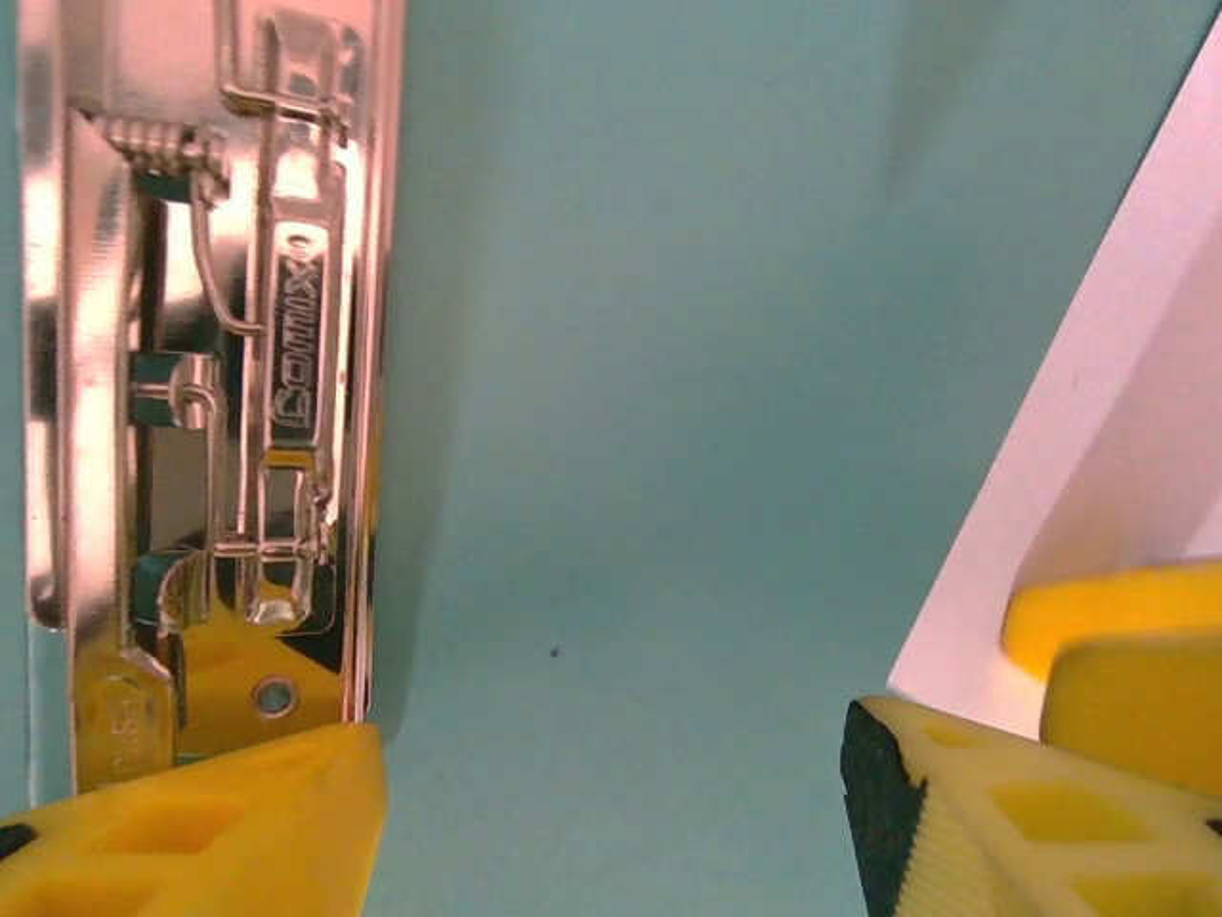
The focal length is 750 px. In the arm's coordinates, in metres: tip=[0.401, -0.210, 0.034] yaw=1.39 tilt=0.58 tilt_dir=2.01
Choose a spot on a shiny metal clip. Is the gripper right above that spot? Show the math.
Shiny metal clip: at (210, 151)
Spot straight below the gripper: (557, 688)
Gap right in the image ≈ -0.039 m
Gap up in the image ≈ 0.069 m
Image right, in the arm's axes = (cos(yaw), sin(yaw)) = (cos(1.39), sin(1.39)) = (0.180, 0.984)
Image up, in the arm's axes = (-sin(yaw), cos(yaw)) = (-0.984, 0.180)
Move = gap right × image right + gap up × image up = -0.039 × (0.180, 0.984) + 0.069 × (-0.984, 0.180) = (-0.075, -0.026) m
New position = tip + move = (0.401, -0.210) + (-0.075, -0.026) = (0.326, -0.236) m
Length of the move = √((-0.075)² + (-0.026)²) = 0.079 m
Lined up (within 0.02 m)? 0.079 ≥ 0.02, so no
